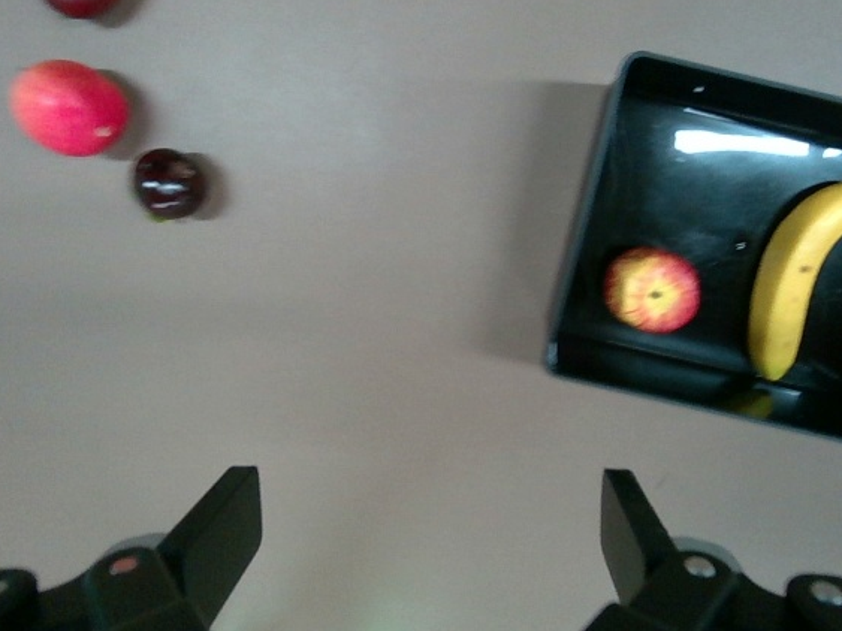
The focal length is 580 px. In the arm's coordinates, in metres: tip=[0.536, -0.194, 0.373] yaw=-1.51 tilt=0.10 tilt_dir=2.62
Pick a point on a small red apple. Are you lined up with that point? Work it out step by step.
Small red apple: at (652, 287)
Where the gripper would land: (478, 277)
Offset right in the image ≈ 0.140 m
Offset up in the image ≈ 0.000 m
Image right, in the arm's axes = (cos(yaw), sin(yaw)) = (cos(-1.51), sin(-1.51)) = (0.061, -0.998)
Image up, in the arm's axes = (-sin(yaw), cos(yaw)) = (0.998, 0.061)
Move = offset right × image right + offset up × image up = 0.140 × (0.061, -0.998) + 0.000 × (0.998, 0.061) = (0.009, -0.140) m
New position = tip + move = (0.536, -0.194) + (0.009, -0.140) = (0.545, -0.334) m
Distance to move = √(0.009² + (-0.140)²) = 0.140 m
Lined up (within 0.02 m)? 0.140 ≥ 0.02, so no
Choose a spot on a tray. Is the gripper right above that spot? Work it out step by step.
Tray: at (706, 153)
Where the gripper would land: (478, 277)
Offset right in the image ≈ 0.199 m
Offset up in the image ≈ 0.106 m
Image right, in the arm's axes = (cos(yaw), sin(yaw)) = (cos(-1.51), sin(-1.51)) = (0.061, -0.998)
Image up, in the arm's axes = (-sin(yaw), cos(yaw)) = (0.998, 0.061)
Move = offset right × image right + offset up × image up = 0.199 × (0.061, -0.998) + 0.106 × (0.998, 0.061) = (0.118, -0.192) m
New position = tip + move = (0.536, -0.194) + (0.118, -0.192) = (0.654, -0.386) m
Distance to move = √(0.118² + (-0.192)²) = 0.225 m
Lined up (within 0.02 m)? 0.225 ≥ 0.02, so no
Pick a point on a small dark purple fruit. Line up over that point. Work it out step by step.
Small dark purple fruit: at (168, 177)
Where the gripper would land: (478, 277)
Offset right in the image ≈ -0.255 m
Offset up in the image ≈ 0.097 m
Image right, in the arm's axes = (cos(yaw), sin(yaw)) = (cos(-1.51), sin(-1.51)) = (0.061, -0.998)
Image up, in the arm's axes = (-sin(yaw), cos(yaw)) = (0.998, 0.061)
Move = offset right × image right + offset up × image up = -0.255 × (0.061, -0.998) + 0.097 × (0.998, 0.061) = (0.081, 0.260) m
New position = tip + move = (0.536, -0.194) + (0.081, 0.260) = (0.617, 0.066) m
Distance to move = √(0.081² + 0.260²) = 0.272 m
Lined up before the move (within 0.02 m)? 0.272 ≥ 0.02, so no
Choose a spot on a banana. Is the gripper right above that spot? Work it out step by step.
Banana: at (809, 232)
Where the gripper would land: (478, 277)
Offset right in the image ≈ 0.273 m
Offset up in the image ≈ 0.040 m
Image right, in the arm's axes = (cos(yaw), sin(yaw)) = (cos(-1.51), sin(-1.51)) = (0.061, -0.998)
Image up, in the arm's axes = (-sin(yaw), cos(yaw)) = (0.998, 0.061)
Move = offset right × image right + offset up × image up = 0.273 × (0.061, -0.998) + 0.040 × (0.998, 0.061) = (0.057, -0.270) m
New position = tip + move = (0.536, -0.194) + (0.057, -0.270) = (0.593, -0.464) m
Distance to move = √(0.057² + (-0.270)²) = 0.276 m
Lined up (within 0.02 m)? 0.276 ≥ 0.02, so no
